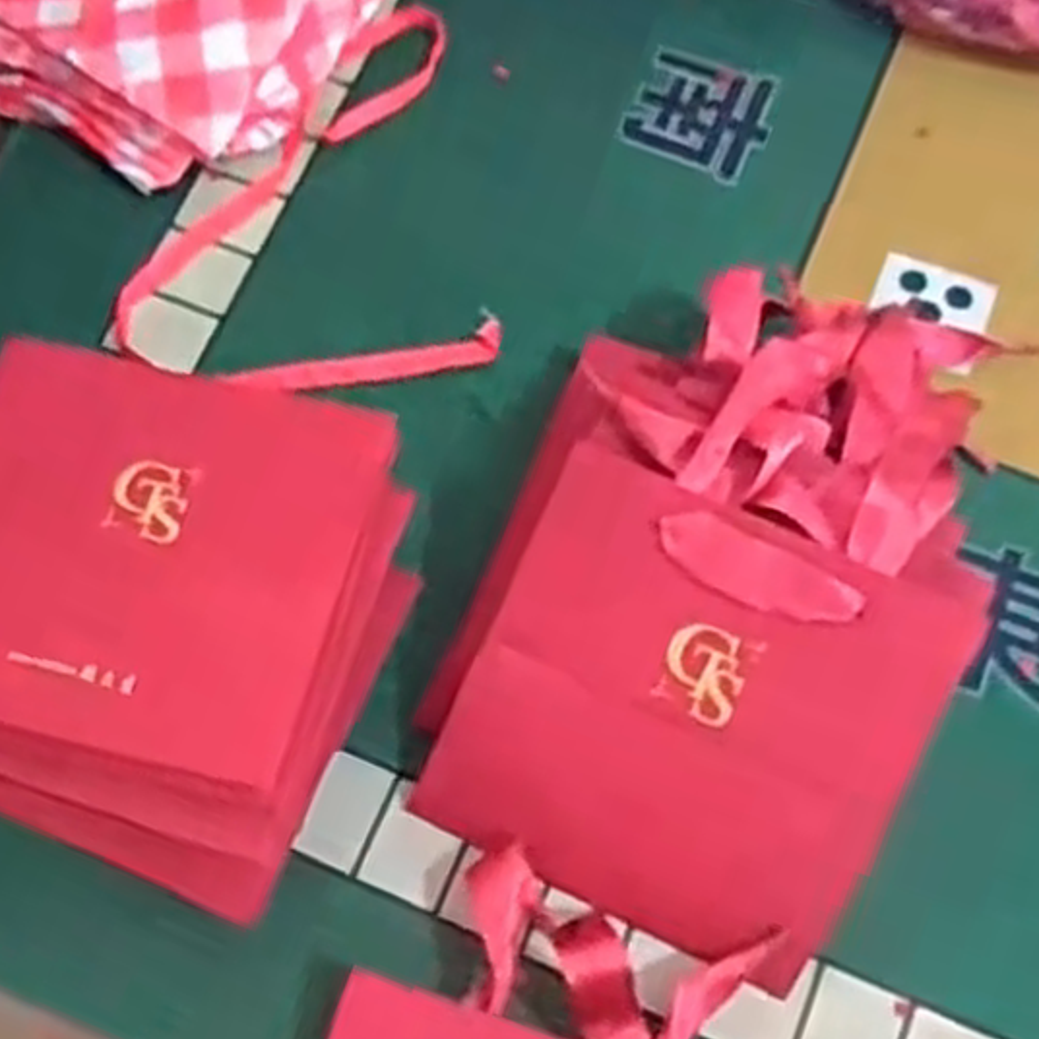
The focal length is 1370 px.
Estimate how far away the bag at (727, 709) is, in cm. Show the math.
Edges: (958, 559), (756, 986)
Real size ≈ 15.3 cm
Size in the image = √((958 − 756)² + (986 − 559)²) = 472 px
Distance = focal length × real size ÷ size in the image = 1370 × 15.3 ÷ 472 = 44.4 cm
